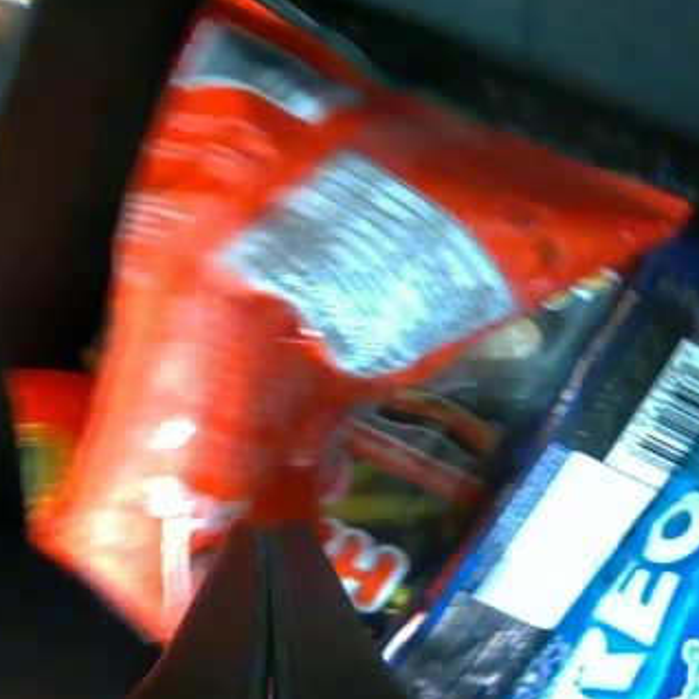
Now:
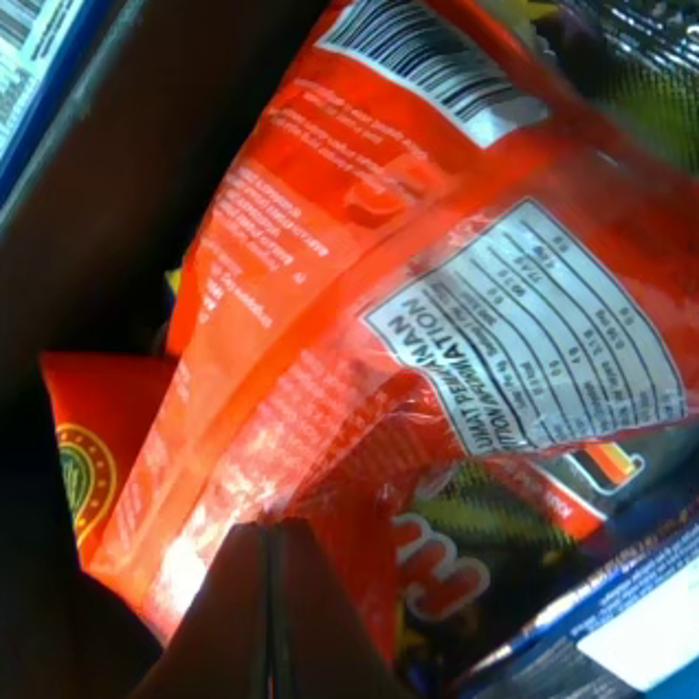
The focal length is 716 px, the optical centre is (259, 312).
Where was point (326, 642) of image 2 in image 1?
on the gripper
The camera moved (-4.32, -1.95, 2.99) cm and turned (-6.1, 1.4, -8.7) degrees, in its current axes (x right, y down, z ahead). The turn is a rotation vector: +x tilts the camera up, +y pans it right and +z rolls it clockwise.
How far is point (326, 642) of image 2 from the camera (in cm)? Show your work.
In image 1: it moves with the camera, so can't triangulate
Depth by eye ≈ 6.4 cm
